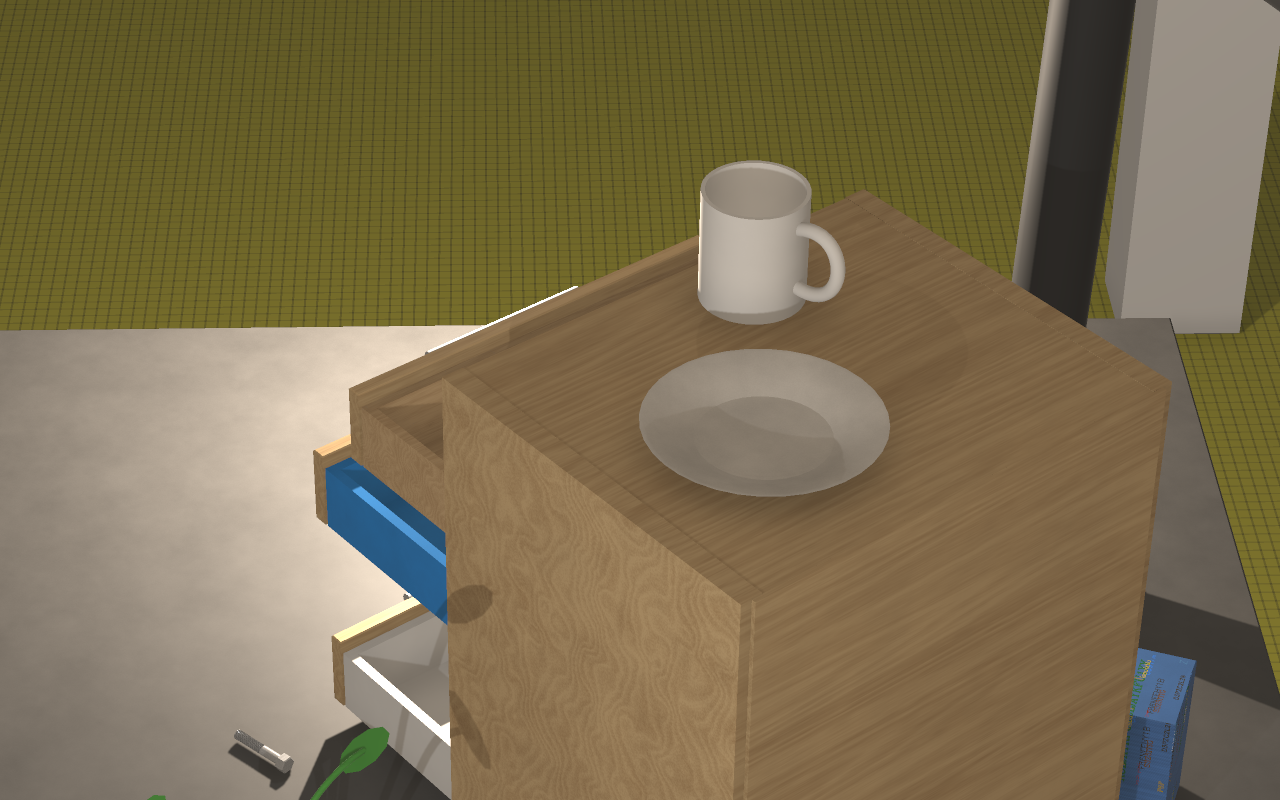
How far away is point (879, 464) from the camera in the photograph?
2.23 metres

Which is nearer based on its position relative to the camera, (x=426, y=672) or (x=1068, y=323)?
(x=1068, y=323)

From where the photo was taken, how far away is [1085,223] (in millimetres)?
2593

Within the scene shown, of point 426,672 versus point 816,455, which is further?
point 426,672

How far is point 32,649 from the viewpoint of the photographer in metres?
2.74

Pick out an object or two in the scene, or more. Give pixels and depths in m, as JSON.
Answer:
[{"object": "mug", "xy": [760, 244], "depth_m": 2.313}]

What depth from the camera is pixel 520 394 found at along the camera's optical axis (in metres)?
2.28

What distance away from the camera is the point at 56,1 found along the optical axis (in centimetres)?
500.1

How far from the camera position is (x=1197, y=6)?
4.07 meters

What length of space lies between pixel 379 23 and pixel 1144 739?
8.768 feet

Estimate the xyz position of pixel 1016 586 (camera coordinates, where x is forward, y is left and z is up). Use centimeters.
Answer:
(229.1, -24.9, -12.4)

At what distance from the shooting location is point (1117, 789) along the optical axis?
98.96 inches

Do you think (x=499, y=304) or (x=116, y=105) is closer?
(x=499, y=304)

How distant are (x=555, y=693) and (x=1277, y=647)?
1.71 m

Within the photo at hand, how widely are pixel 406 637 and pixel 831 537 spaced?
591mm

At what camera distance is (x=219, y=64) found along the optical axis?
4861mm

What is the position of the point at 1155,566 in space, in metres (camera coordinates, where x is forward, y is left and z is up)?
(2.851, -0.425, -0.137)

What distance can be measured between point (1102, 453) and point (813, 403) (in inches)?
7.67
